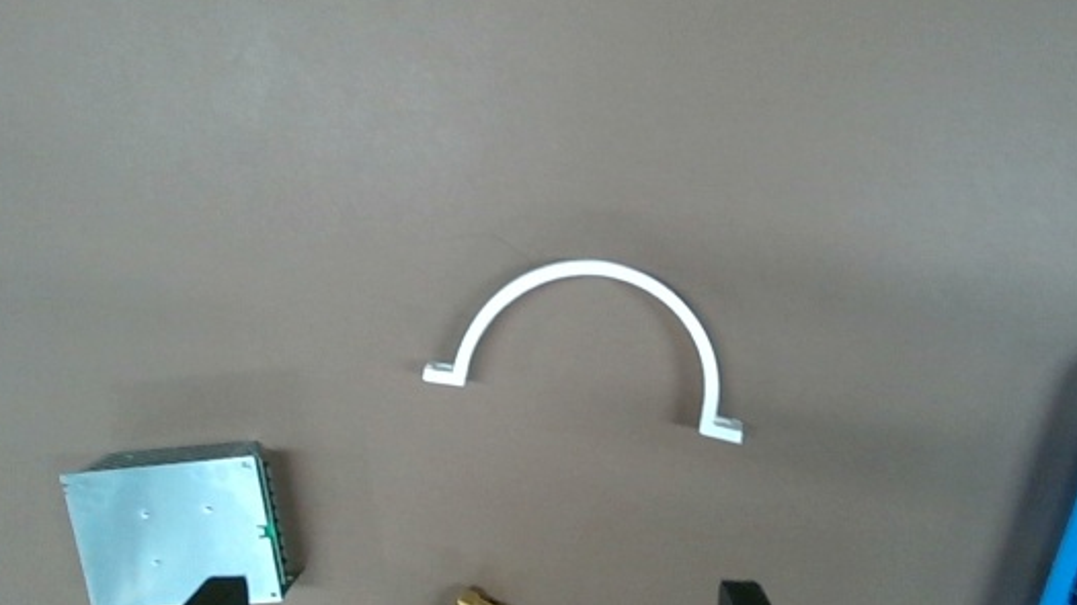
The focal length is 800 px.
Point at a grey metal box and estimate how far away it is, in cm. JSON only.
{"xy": [179, 523], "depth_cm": 50.2}
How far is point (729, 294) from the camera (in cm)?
49.3
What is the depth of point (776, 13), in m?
0.464
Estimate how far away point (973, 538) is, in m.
0.509
